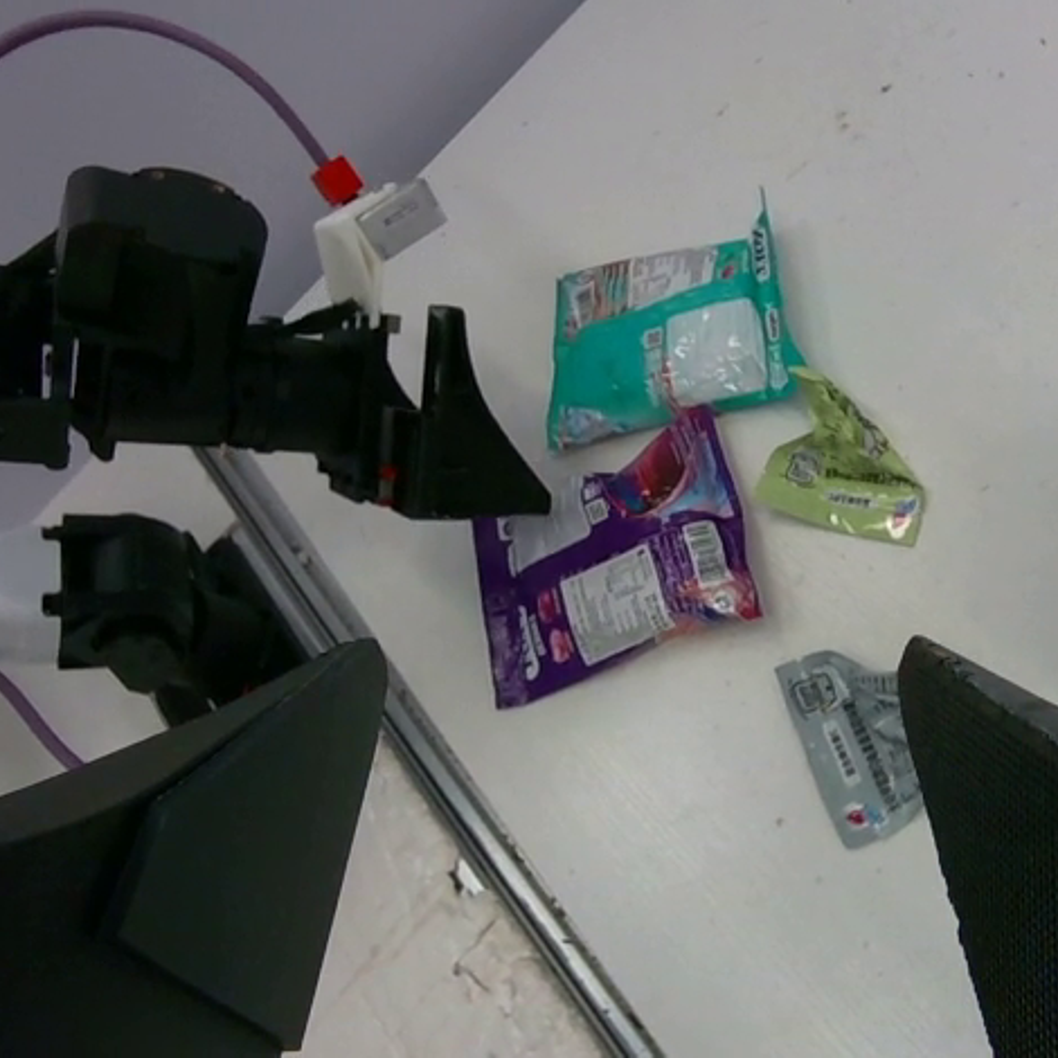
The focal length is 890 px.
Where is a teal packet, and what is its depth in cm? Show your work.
Position in the image: (667, 332)
Endpoints: (554, 348), (782, 295)
Span in the image = √((782 - 554)² + (348 - 295)²) = 234 px
Actual span ≈ 15.2 cm
Depth = focal length · actual span / span in the image = 890 · 15.2 / 234 = 57.8 cm
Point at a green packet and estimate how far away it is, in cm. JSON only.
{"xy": [838, 478], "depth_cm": 48.3}
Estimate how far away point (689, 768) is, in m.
0.46
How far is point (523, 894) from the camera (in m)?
0.47
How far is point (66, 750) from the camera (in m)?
0.64
